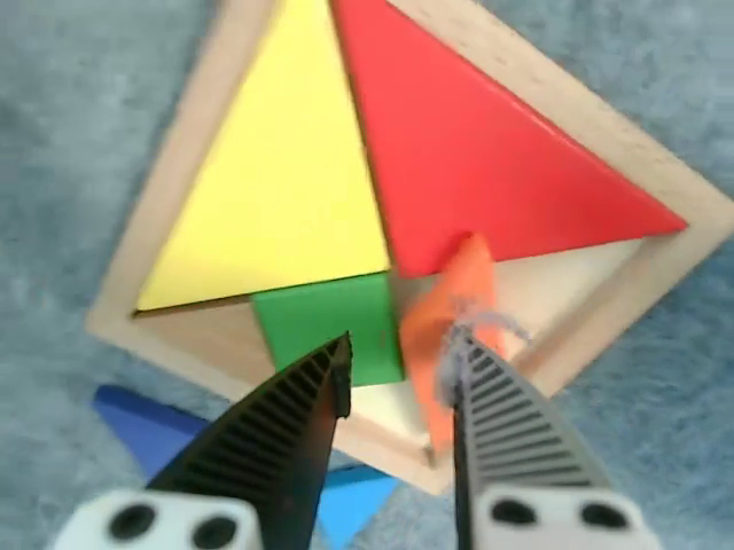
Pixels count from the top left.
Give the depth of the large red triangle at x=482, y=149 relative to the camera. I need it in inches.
approximately 4.5 in
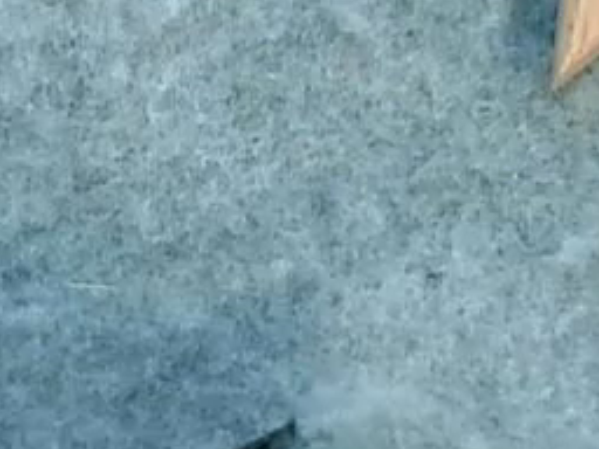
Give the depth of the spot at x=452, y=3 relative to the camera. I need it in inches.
approximately 5.5 in
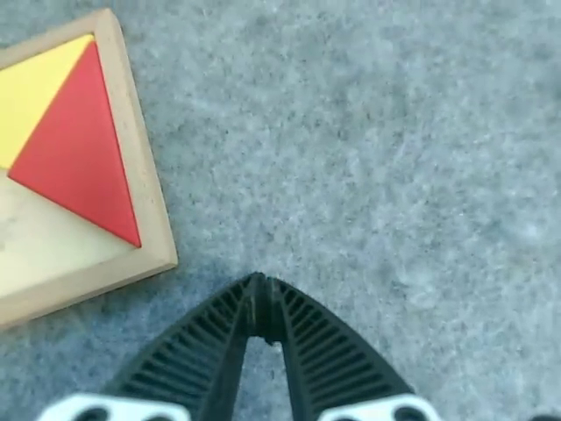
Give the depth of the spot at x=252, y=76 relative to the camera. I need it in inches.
approximately 6.5 in
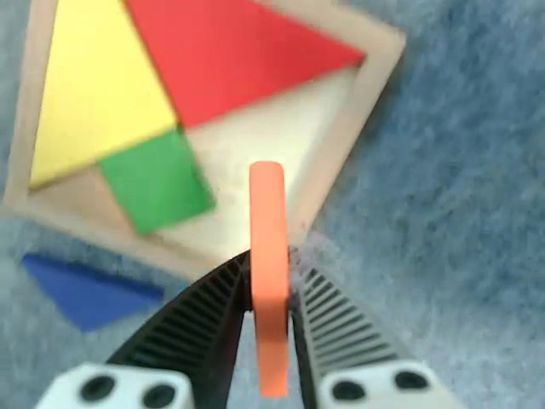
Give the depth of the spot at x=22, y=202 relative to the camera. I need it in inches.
approximately 6.3 in
